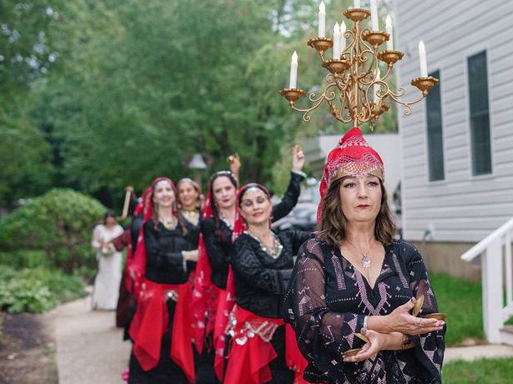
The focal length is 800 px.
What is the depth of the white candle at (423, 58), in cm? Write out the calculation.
Edge pixels: (421, 40), (424, 77)
True span ≈ 18.9 cm
Span in the image = √((424 − 421)² + (77 − 40)²) = 37 px
Depth = focal length × true span / span in the image = 800 × 18.9 / 37 = 408.6 cm
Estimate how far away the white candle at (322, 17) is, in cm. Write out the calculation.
Edge pixels: (322, 1), (321, 37)
True span ≈ 18.8 cm
Span in the image = √((322 − 321)² + (37 − 1)²) = 36 px
Depth = focal length × true span / span in the image = 800 × 18.8 / 36 = 417.8 cm
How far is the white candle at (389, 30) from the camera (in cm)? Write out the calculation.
Edge pixels: (388, 14), (390, 50)
True span ≈ 18.9 cm
Span in the image = √((390 − 388)² + (50 − 14)²) = 36 px
Depth = focal length × true span / span in the image = 800 × 18.9 / 36 = 420.0 cm
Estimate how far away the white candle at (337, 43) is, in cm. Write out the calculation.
Edge pixels: (337, 22), (337, 59)
True span ≈ 19.0 cm
Span in the image = 59 − 22 = 37 px
Depth = focal length × true span / span in the image = 800 × 19.0 / 37 = 410.8 cm
